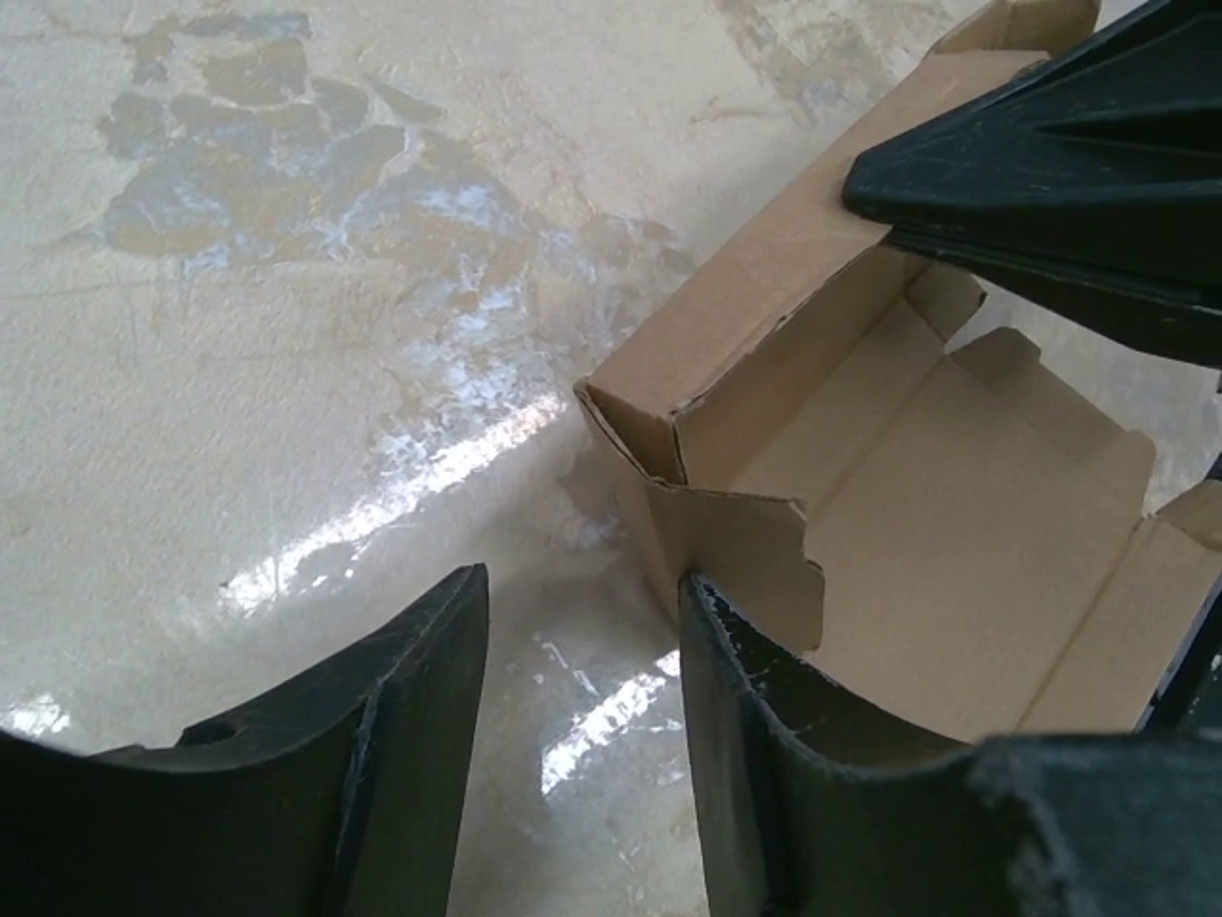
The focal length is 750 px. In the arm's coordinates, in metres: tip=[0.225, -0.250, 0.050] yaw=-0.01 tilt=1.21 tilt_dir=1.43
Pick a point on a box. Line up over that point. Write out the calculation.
Box: at (913, 511)
Where the gripper would land: (527, 618)
Offset right in the picture ≈ 0.122 m
Offset up in the picture ≈ 0.039 m
Picture right, in the arm's axes = (cos(yaw), sin(yaw)) = (cos(-0.01), sin(-0.01)) = (1.000, -0.010)
Picture up, in the arm's axes = (-sin(yaw), cos(yaw)) = (0.010, 1.000)
Move = offset right × picture right + offset up × picture up = 0.122 × (1.000, -0.010) + 0.039 × (0.010, 1.000) = (0.122, 0.038) m
Target = tip + move = (0.225, -0.250) + (0.122, 0.038) = (0.347, -0.212) m
Distance to move = √(0.122² + 0.038²) = 0.128 m
Already lined up (within 0.02 m)? 0.128 ≥ 0.02, so no
